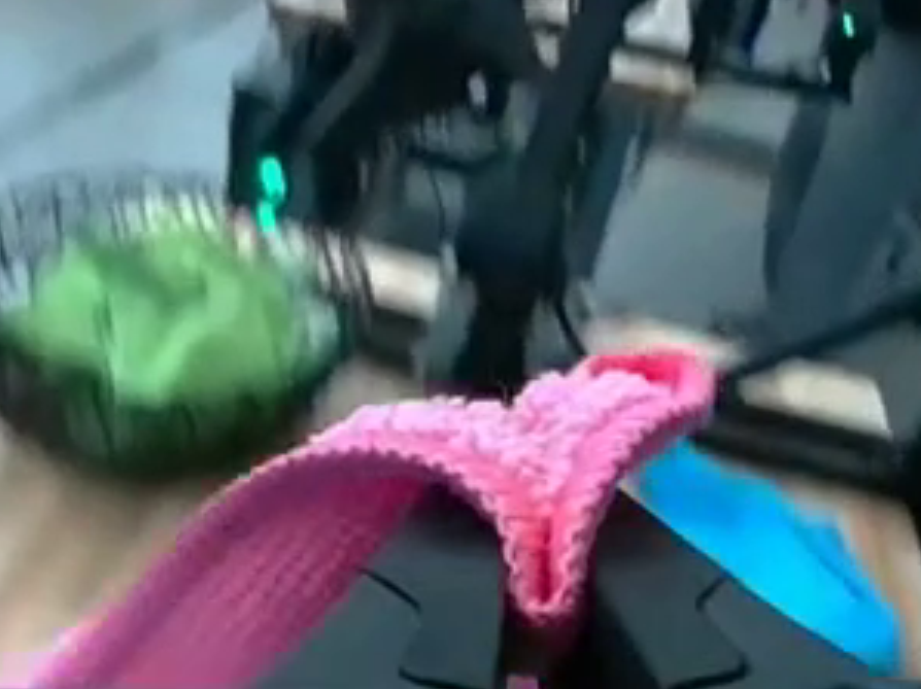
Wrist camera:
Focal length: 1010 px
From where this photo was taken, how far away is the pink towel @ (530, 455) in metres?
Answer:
Roughly 0.094 m.
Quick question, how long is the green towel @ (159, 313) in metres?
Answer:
Roughly 0.205 m.
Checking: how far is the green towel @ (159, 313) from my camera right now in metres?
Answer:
Roughly 0.667 m.
